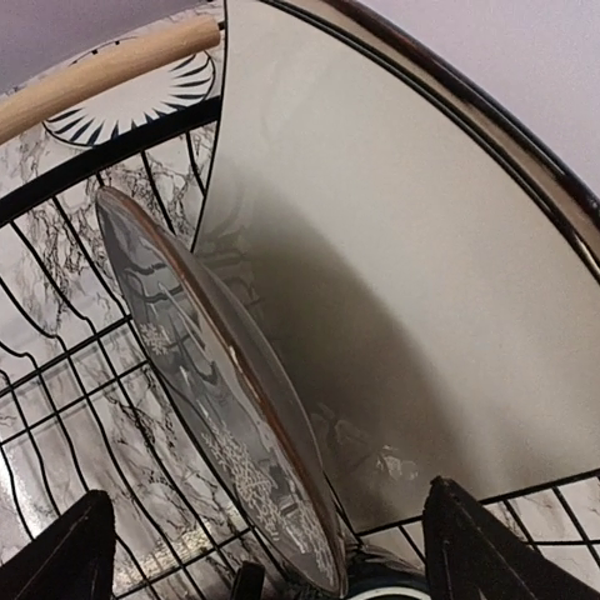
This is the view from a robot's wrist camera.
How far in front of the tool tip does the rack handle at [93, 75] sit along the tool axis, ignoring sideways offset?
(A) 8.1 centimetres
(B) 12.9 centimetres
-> (B) 12.9 centimetres
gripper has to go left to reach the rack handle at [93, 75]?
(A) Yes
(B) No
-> (A) Yes
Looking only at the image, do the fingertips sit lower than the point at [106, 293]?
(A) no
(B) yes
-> (B) yes
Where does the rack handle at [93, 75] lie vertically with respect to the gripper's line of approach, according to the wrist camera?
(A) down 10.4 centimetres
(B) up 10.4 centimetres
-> (B) up 10.4 centimetres
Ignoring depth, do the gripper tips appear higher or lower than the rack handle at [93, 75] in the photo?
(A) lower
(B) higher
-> (A) lower
